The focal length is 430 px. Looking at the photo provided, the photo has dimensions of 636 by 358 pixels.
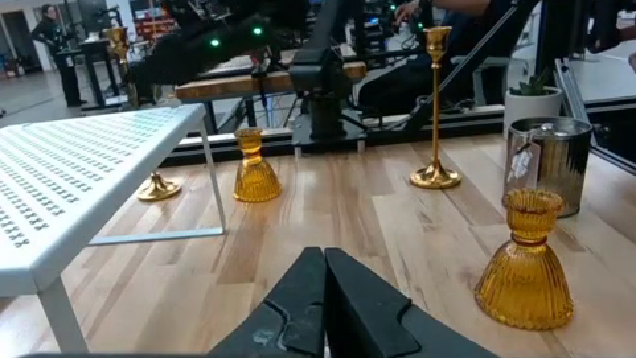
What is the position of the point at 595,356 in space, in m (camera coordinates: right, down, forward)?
(0.188, 0.121, 0.297)

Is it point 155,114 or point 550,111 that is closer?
point 155,114

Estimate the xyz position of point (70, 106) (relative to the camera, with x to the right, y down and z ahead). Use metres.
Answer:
(-2.230, -0.657, 3.721)

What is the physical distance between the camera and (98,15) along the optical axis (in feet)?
12.711

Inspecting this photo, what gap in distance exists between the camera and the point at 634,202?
503mm

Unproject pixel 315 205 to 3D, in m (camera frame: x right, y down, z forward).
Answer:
(-0.005, 0.036, 0.576)

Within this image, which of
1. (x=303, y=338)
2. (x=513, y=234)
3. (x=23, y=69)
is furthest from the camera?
(x=23, y=69)

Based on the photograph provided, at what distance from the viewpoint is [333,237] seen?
1.612 feet

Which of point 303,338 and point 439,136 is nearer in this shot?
point 303,338

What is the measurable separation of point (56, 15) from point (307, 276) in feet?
15.502

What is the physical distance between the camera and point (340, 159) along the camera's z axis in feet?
2.421

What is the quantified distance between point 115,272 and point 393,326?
47.0 cm

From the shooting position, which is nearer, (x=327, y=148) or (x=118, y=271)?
(x=118, y=271)

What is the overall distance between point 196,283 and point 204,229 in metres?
0.127

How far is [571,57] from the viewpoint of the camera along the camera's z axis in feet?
2.531

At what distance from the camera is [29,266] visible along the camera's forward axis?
17.3cm

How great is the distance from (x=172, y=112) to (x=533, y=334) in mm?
377

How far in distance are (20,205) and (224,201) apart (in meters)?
0.385

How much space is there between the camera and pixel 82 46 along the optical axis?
3877 millimetres

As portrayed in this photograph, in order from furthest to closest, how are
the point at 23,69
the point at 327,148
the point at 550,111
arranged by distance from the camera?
the point at 23,69, the point at 327,148, the point at 550,111

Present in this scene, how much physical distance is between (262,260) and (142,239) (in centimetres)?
18.0

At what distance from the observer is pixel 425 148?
0.744 m

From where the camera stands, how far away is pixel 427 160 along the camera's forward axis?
2.255ft
